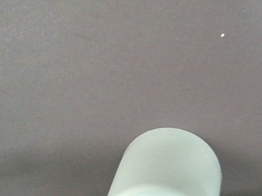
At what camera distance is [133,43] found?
0.692 ft

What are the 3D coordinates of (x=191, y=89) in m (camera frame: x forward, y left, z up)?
(0.207, -0.043, 0.006)

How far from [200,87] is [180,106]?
0.020 meters

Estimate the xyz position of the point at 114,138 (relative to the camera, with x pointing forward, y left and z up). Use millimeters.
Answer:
(223, 12, -30)

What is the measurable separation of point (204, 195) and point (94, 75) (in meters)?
0.119

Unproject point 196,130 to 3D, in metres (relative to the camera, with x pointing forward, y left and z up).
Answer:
(0.210, -0.047, -0.024)

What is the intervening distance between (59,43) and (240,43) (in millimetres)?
127

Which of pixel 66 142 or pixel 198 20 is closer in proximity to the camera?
pixel 198 20

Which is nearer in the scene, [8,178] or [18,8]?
[18,8]

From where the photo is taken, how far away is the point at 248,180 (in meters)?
0.207

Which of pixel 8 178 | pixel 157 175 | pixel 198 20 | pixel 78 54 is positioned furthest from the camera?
pixel 8 178

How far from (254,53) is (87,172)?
152 millimetres

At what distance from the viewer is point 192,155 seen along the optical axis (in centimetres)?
17.2

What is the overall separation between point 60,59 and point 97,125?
0.055 metres

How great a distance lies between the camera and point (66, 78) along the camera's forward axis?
0.224 metres

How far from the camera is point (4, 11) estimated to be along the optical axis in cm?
22.7

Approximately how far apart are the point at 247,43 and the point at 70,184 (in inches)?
6.65

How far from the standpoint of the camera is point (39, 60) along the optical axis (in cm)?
22.7

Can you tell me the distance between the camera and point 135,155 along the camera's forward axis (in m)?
0.185

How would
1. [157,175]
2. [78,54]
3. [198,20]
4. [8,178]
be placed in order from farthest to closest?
[8,178] > [78,54] > [198,20] > [157,175]

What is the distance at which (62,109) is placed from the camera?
228 millimetres

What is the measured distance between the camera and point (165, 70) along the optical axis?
0.209 meters
